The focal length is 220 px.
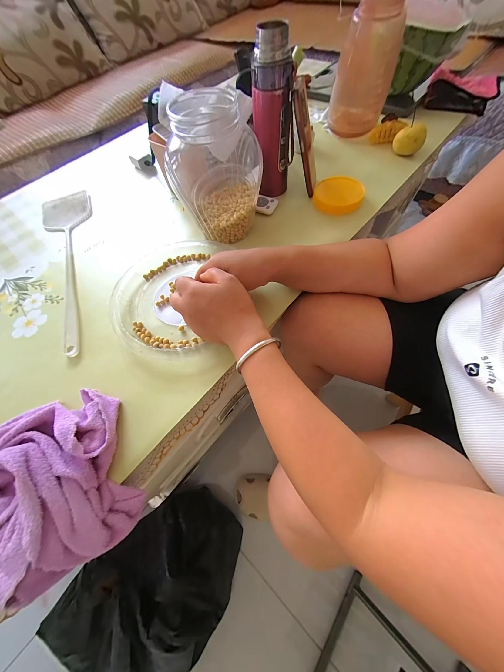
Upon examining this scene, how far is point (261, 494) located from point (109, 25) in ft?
7.050

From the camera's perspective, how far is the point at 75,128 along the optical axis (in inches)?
34.98

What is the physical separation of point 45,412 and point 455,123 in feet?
3.319

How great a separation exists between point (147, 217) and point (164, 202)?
55 millimetres

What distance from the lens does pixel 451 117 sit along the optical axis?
548 mm

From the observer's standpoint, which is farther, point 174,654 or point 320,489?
point 174,654

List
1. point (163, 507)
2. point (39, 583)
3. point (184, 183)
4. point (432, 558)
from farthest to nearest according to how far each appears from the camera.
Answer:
point (163, 507)
point (184, 183)
point (39, 583)
point (432, 558)

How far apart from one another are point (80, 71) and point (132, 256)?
145.5 cm

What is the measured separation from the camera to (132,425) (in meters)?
0.289

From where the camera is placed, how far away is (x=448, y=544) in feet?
0.442

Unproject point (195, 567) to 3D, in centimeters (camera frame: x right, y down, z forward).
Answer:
(-12.3, 50.1, 47.5)

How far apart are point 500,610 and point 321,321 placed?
27.8cm

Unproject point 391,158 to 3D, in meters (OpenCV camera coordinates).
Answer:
(0.325, -0.414, 0.511)

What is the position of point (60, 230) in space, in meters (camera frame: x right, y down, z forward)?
(-0.423, -0.233, 0.483)

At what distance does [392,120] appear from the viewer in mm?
510

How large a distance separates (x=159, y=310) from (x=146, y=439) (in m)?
0.196

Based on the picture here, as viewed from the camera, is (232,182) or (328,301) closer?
(328,301)

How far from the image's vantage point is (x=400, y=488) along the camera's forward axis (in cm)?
17.6

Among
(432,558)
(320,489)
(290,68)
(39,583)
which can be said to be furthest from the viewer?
(290,68)

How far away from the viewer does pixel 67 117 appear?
0.928 metres

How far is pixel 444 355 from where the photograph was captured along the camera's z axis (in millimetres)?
279

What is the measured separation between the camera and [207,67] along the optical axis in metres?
1.074

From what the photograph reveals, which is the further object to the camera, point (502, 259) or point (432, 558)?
point (502, 259)
